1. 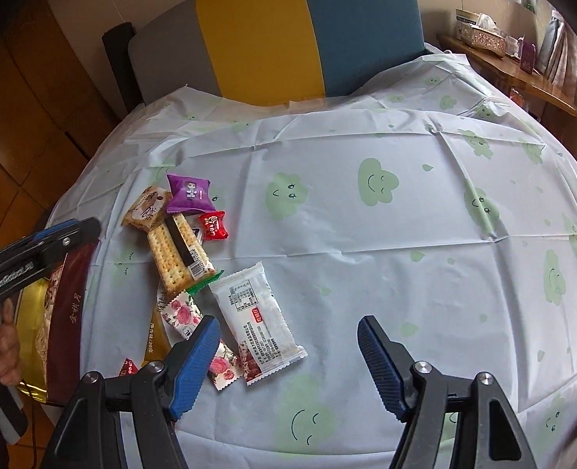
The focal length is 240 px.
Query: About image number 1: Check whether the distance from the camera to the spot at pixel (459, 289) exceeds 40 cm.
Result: Nope.
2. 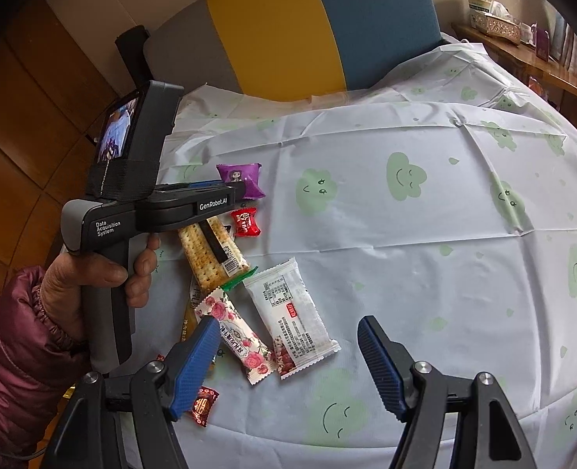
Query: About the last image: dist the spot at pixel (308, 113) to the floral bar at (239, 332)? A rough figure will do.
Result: 32 cm.
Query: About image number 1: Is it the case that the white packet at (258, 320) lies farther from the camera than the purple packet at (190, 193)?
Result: Nope.
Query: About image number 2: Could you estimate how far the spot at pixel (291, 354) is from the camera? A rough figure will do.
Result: 16 cm.
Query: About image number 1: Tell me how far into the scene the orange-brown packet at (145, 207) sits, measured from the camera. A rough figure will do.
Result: 26 cm.
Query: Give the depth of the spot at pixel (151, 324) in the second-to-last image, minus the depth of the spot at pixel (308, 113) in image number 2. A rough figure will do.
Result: -15 cm.
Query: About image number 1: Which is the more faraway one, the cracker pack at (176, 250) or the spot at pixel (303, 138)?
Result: The spot at pixel (303, 138).
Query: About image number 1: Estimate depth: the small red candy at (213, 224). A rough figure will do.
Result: 23 cm.
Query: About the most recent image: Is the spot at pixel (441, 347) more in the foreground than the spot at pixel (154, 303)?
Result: Yep.
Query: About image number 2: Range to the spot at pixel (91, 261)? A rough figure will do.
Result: 9 cm.
